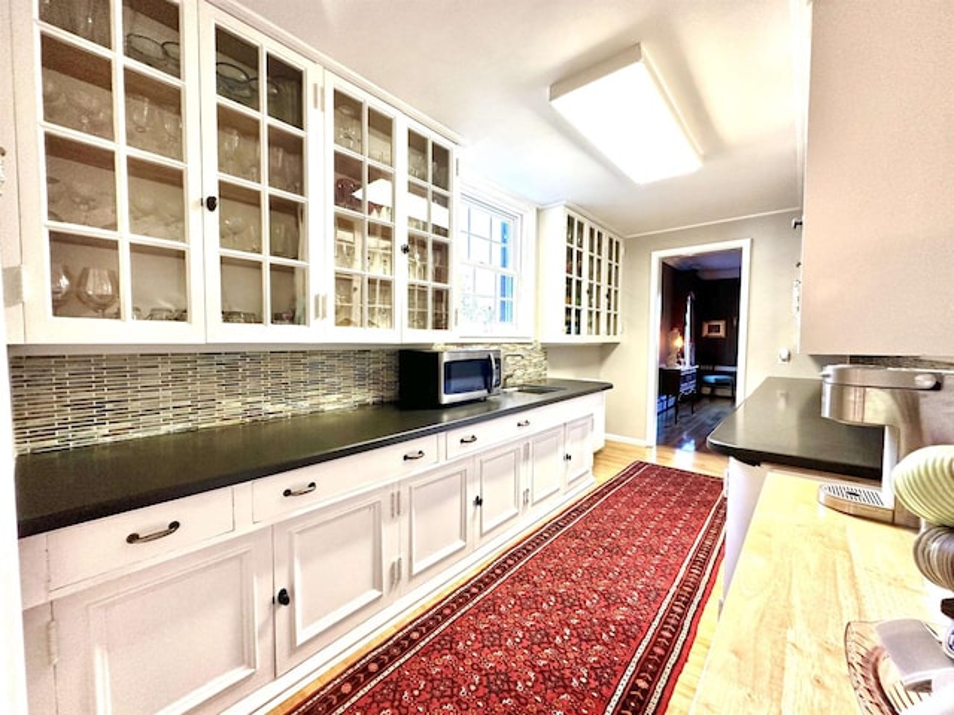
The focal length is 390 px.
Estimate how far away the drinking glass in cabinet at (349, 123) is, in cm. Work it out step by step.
Edges: (348, 96), (348, 149)
True size ~ 23.2 cm
Apparent size = 149 - 96 = 53 px
Depth = focal length * true size / apparent size = 390 * 23.2 / 53 = 170.7 cm
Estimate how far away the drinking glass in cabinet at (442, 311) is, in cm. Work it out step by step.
Edges: (441, 288), (441, 330)
True size ~ 23.0 cm
Apparent size = 330 - 288 = 42 px
Depth = focal length * true size / apparent size = 390 * 23.0 / 42 = 213.6 cm
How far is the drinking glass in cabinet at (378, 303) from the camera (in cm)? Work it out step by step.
Edges: (379, 279), (379, 328)
True size ~ 23.2 cm
Apparent size = 328 - 279 = 49 px
Depth = focal length * true size / apparent size = 390 * 23.2 / 49 = 184.7 cm
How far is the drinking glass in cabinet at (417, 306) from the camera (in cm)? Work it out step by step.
Edges: (417, 285), (417, 329)
True size ~ 22.7 cm
Apparent size = 329 - 285 = 44 px
Depth = focal length * true size / apparent size = 390 * 22.7 / 44 = 201.2 cm
